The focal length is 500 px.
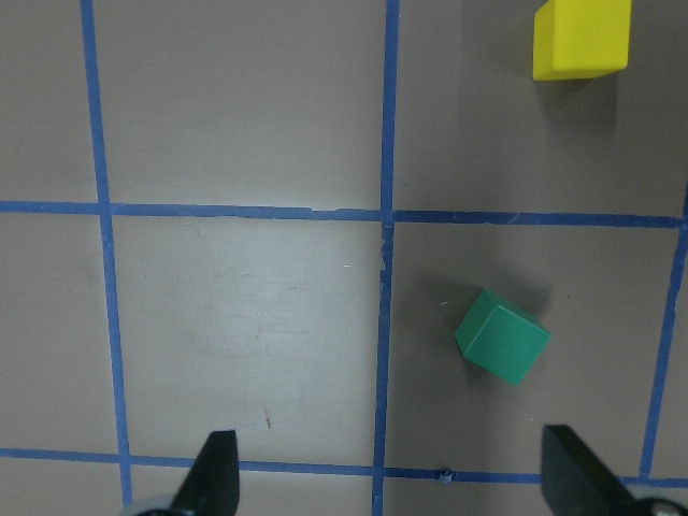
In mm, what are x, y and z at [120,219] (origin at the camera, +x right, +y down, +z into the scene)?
(-192, -34, 423)

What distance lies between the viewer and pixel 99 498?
483 mm

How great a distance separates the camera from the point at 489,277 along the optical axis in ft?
1.374

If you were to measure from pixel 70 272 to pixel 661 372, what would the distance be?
1.708 feet

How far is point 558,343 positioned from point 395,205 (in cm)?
18.5

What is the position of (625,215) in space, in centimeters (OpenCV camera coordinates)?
(22.5, -3.6, 40.2)

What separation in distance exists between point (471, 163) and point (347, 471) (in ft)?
0.978

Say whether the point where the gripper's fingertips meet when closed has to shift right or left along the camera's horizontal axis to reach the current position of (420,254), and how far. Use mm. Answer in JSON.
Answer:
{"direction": "right", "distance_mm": 50}

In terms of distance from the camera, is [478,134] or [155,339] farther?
[155,339]

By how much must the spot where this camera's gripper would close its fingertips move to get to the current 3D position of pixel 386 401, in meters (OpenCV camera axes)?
(0.023, 0.070, 0.287)

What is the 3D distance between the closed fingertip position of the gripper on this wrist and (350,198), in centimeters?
27.3

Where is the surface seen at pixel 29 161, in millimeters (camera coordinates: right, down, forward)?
(-266, -82, 416)

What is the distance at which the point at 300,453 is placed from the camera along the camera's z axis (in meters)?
0.463

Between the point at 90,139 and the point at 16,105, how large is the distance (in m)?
0.066

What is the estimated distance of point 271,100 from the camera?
1.302 ft

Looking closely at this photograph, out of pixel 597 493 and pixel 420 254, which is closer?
pixel 597 493

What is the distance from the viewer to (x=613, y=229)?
1.331ft

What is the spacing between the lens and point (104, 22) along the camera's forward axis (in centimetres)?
39.0

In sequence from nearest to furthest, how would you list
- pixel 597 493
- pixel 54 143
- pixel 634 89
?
1. pixel 597 493
2. pixel 634 89
3. pixel 54 143

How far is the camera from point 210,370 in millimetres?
449

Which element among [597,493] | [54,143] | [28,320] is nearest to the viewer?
[597,493]

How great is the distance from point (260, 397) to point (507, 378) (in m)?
0.216

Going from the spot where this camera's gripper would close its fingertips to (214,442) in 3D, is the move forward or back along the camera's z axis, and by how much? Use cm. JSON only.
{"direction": "back", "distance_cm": 2.4}

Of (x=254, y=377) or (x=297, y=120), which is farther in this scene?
(x=254, y=377)

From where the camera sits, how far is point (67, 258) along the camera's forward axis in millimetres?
433

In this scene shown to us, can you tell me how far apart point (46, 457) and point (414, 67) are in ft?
1.603

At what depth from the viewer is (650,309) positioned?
1.372ft
